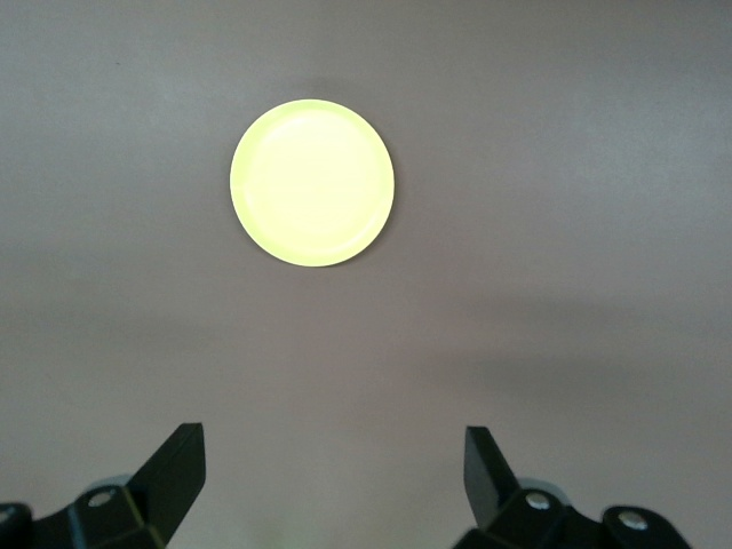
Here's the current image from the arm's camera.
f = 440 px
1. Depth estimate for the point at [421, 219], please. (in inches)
The estimated depth of the point at [421, 219] from the camera is 20.4 in.
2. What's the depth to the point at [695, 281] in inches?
From the look of it, the point at [695, 281] is 20.7 in from the camera.
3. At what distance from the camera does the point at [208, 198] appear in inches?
In camera coordinates, the point at [208, 198] has a depth of 20.5 in.
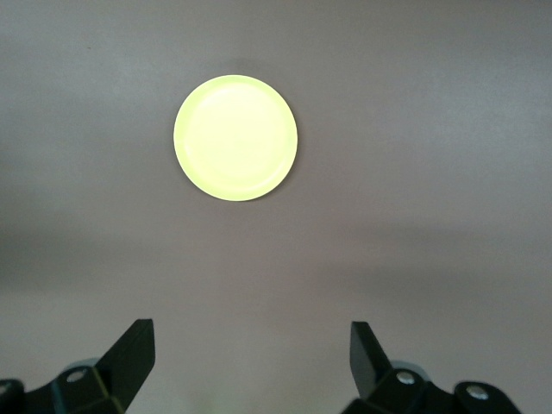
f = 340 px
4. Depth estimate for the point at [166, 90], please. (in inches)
The estimated depth of the point at [166, 90] from the camera is 19.8 in.
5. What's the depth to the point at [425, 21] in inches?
From the look of it, the point at [425, 21] is 18.7 in from the camera.
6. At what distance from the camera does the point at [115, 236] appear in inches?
In camera coordinates, the point at [115, 236] has a depth of 21.7 in.
